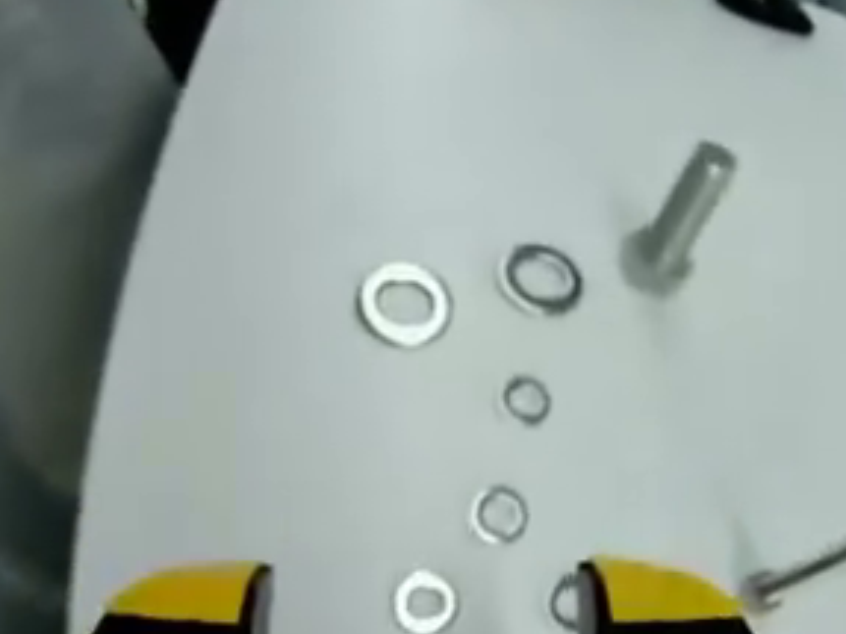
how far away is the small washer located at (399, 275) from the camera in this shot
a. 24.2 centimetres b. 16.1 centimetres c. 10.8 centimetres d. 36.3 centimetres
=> a
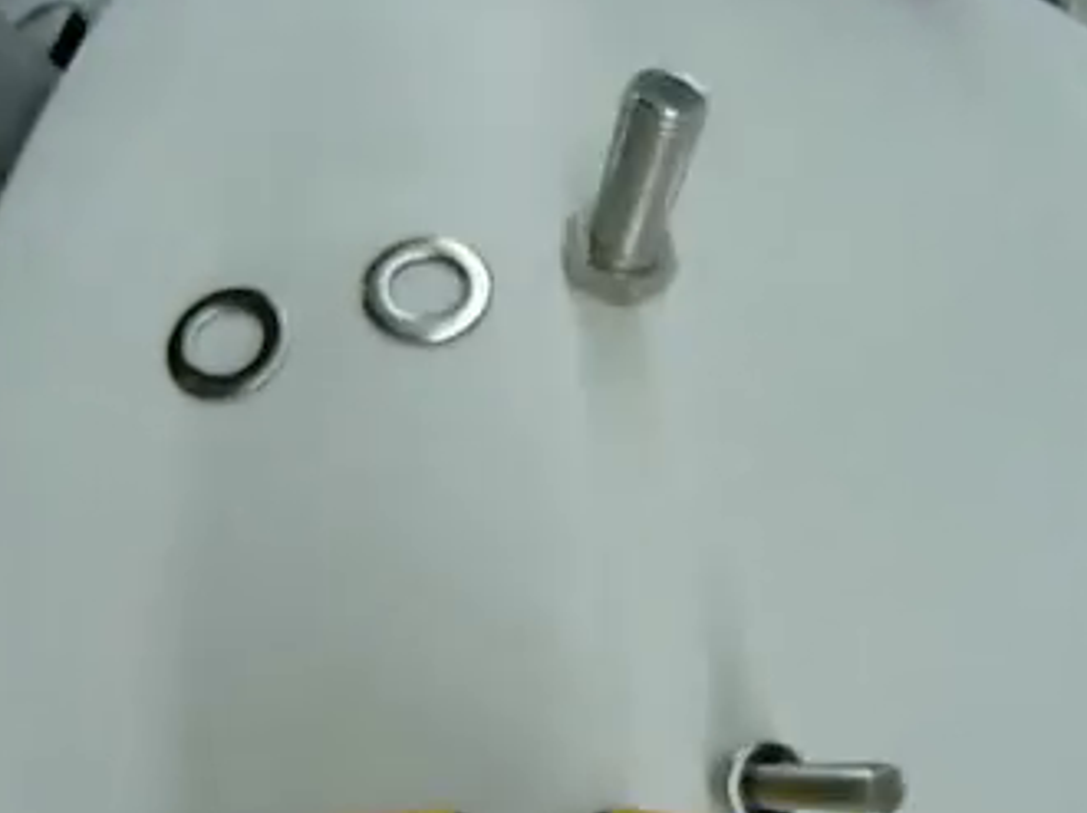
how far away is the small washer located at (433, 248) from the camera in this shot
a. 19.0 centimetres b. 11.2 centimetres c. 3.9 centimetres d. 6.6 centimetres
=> a
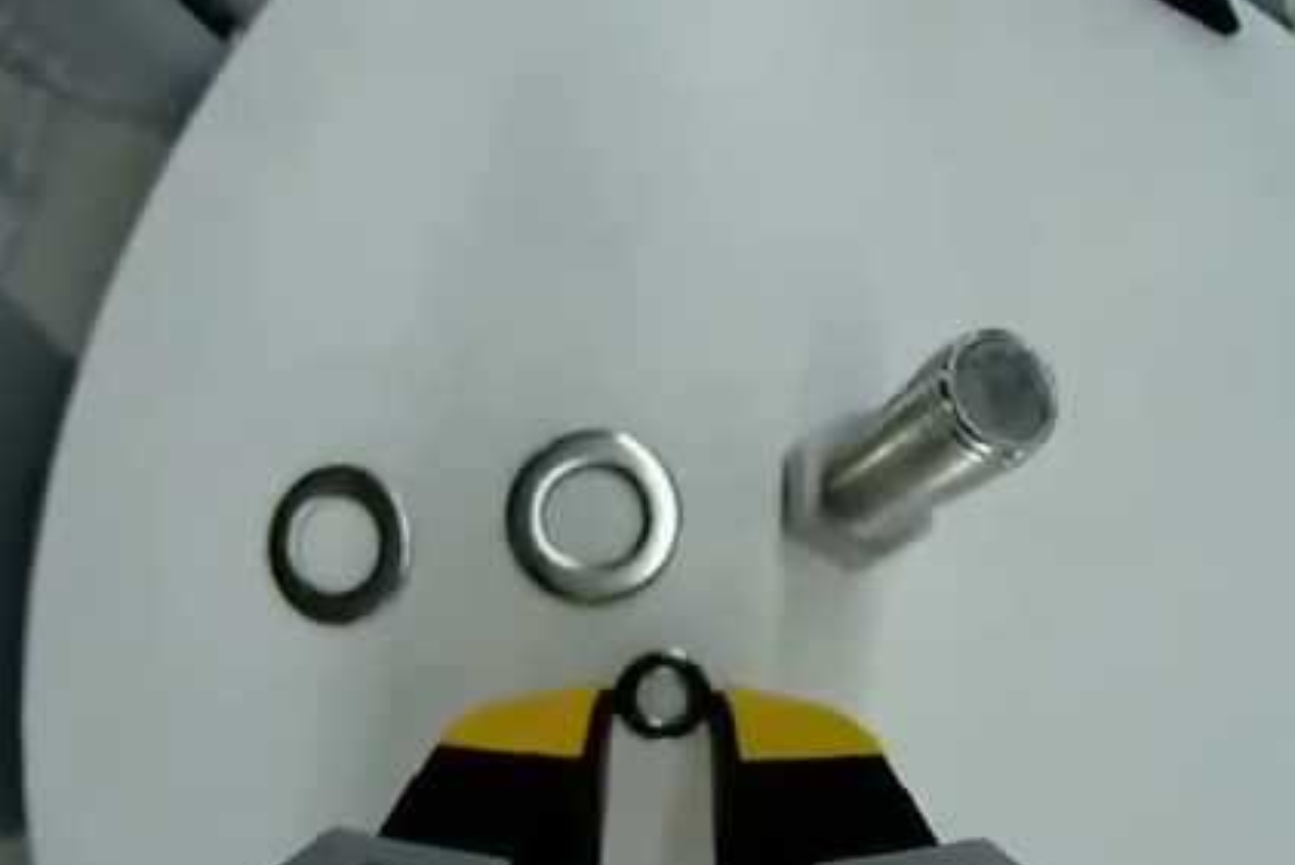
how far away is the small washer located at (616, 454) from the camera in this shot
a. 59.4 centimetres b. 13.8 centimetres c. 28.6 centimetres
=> b
